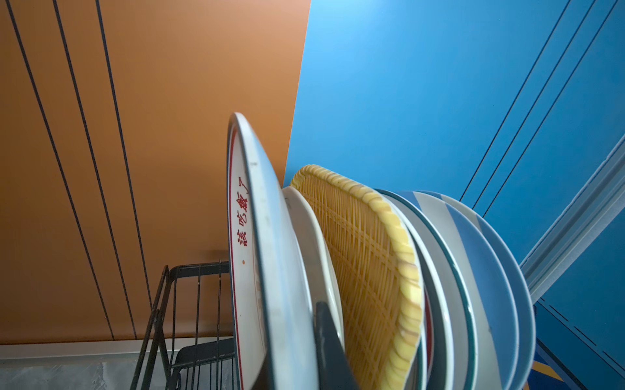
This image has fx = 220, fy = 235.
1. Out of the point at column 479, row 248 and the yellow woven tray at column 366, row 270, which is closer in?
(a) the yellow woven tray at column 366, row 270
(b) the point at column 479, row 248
(a) the yellow woven tray at column 366, row 270
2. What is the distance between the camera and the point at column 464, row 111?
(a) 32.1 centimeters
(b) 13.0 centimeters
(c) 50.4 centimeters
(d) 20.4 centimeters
(a) 32.1 centimeters
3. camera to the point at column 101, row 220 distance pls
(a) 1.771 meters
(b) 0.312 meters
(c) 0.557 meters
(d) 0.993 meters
(b) 0.312 meters
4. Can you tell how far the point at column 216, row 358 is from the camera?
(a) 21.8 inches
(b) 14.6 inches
(b) 14.6 inches
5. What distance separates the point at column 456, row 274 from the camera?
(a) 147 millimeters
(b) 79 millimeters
(a) 147 millimeters
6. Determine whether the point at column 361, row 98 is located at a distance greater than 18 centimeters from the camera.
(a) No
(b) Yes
(b) Yes
